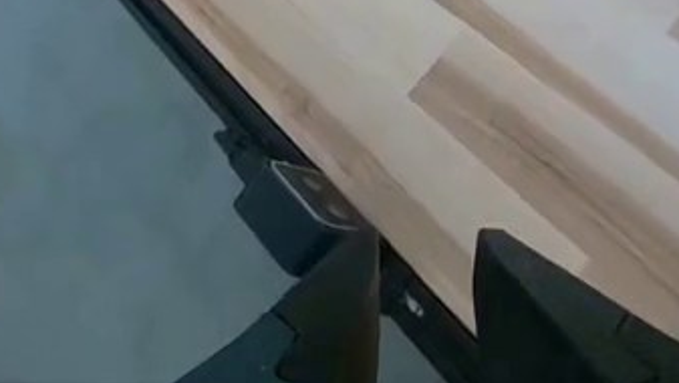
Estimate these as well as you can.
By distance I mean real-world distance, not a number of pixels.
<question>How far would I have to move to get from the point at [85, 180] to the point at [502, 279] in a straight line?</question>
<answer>163.4 cm</answer>
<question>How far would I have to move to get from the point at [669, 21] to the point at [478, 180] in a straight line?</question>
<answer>9.9 cm</answer>
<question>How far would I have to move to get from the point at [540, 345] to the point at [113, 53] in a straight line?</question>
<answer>171.5 cm</answer>
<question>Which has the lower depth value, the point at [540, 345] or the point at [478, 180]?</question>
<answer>The point at [540, 345]</answer>
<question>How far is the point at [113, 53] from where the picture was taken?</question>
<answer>164.5 cm</answer>
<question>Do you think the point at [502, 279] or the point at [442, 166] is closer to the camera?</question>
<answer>The point at [502, 279]</answer>
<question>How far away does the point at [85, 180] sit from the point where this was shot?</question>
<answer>159.6 cm</answer>
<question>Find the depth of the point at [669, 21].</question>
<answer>24.9 cm</answer>
